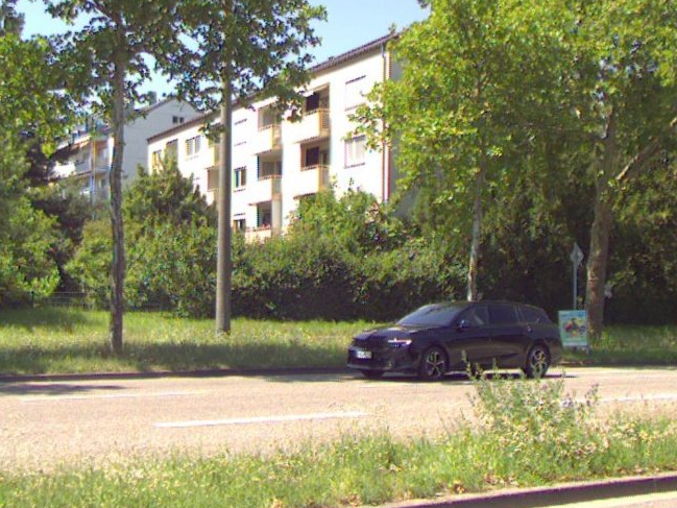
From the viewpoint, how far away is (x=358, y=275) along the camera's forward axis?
41417 mm

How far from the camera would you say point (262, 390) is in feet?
45.5

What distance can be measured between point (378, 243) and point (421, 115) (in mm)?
17735

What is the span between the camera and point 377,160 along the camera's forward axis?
48643 millimetres

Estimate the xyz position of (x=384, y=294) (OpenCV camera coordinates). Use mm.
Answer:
(1696, 1562, 42114)

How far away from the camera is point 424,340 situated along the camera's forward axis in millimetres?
19042

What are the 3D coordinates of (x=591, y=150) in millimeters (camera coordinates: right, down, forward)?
(8269, -3331, 36381)

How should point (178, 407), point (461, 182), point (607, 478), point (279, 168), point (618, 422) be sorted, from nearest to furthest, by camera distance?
point (607, 478), point (618, 422), point (178, 407), point (461, 182), point (279, 168)

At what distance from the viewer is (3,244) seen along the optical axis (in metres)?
41.5

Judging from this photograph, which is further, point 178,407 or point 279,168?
point 279,168

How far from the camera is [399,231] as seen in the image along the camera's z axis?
45666 millimetres

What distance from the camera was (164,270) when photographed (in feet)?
132

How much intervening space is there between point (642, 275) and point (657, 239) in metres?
4.34

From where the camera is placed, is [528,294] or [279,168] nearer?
[528,294]

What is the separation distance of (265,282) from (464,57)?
1548 cm

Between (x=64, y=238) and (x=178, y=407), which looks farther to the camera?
(x=64, y=238)

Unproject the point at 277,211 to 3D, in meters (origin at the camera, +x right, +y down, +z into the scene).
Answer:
(-3.52, -2.28, 57.65)

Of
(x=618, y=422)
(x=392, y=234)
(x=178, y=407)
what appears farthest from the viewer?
(x=392, y=234)

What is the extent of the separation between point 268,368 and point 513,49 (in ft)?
36.3

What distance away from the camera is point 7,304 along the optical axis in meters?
35.4

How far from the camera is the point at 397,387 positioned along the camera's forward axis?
15120mm

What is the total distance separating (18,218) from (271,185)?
18624 mm

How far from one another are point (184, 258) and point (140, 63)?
16.9 metres
